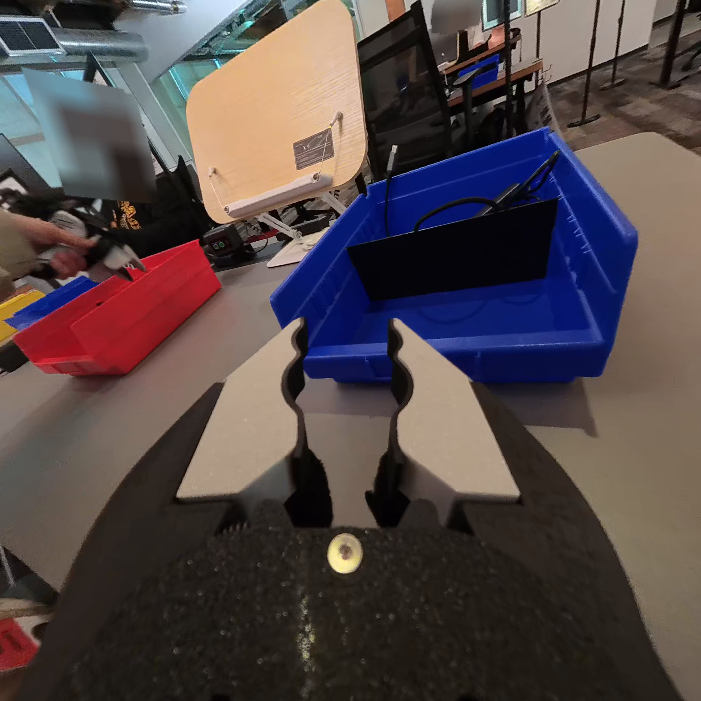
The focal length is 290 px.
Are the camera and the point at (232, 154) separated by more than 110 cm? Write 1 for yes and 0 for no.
0
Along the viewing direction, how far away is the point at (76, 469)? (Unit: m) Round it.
0.33 m
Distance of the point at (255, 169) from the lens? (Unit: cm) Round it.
51 cm
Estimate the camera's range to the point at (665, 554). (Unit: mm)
126 mm
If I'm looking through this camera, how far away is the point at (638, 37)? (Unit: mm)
4191 mm
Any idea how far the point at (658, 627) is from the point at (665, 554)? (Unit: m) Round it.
0.03 m
